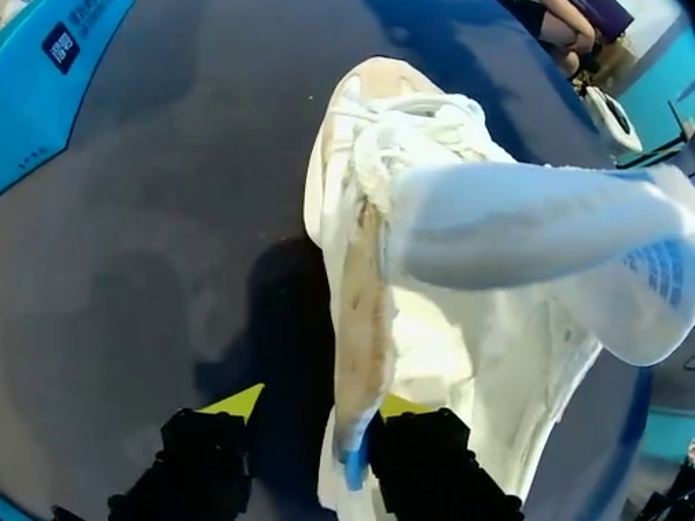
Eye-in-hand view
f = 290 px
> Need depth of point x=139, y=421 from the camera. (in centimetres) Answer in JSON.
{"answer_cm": 13.3}
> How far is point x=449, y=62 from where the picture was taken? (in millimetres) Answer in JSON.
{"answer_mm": 234}
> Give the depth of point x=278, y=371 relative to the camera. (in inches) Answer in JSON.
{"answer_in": 6.1}
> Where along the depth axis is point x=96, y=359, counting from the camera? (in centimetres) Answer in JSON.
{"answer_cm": 13.6}
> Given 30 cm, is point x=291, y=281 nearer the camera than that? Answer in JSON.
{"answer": true}
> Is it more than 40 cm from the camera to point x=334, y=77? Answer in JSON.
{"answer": false}
